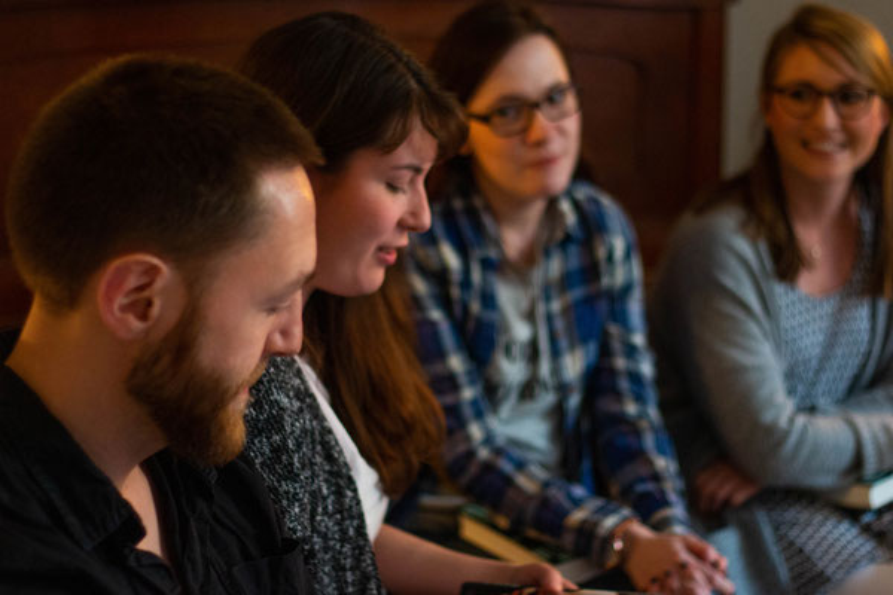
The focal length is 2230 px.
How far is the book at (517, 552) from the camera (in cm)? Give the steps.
Edge pixels: (458, 515), (585, 582)
Real size: about 16.1 cm
Size in the image = sqrt((585 - 458)^2 + (582 - 515)^2) = 144 px
Depth = focal length * real size / size in the image = 2230 * 16.1 / 144 = 249.3 cm
